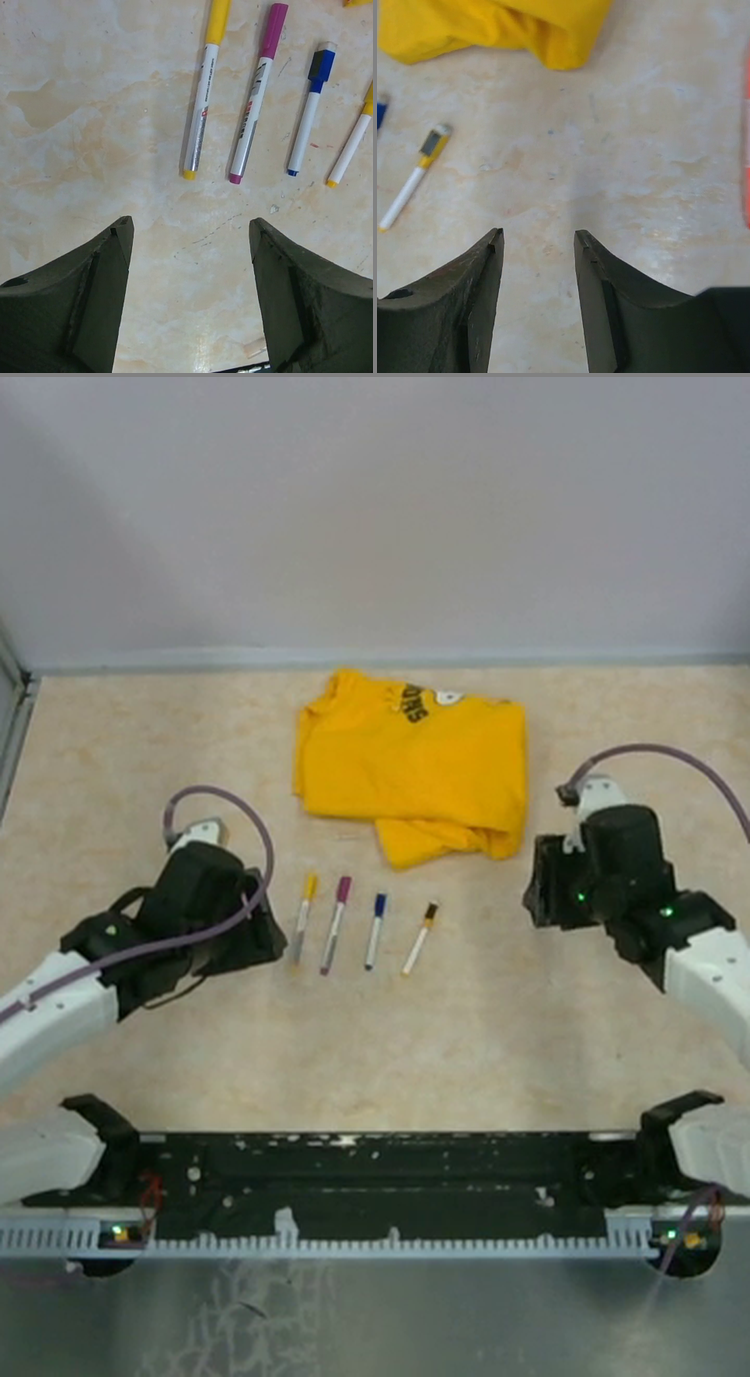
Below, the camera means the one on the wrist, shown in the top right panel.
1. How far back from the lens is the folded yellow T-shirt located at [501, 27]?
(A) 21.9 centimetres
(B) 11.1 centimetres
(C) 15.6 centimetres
(A)
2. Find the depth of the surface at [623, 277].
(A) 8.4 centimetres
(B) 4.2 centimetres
(A)
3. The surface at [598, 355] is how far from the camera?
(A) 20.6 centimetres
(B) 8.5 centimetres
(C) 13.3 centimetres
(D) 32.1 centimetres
(B)
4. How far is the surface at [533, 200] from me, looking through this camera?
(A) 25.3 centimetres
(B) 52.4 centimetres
(A)
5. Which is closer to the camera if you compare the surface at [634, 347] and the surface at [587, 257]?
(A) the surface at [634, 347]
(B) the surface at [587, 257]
(A)
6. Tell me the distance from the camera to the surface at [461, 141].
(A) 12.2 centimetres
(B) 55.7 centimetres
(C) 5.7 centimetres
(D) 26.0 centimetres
(D)
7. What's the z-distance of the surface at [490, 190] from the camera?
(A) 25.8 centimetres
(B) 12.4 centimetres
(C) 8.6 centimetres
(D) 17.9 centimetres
(A)
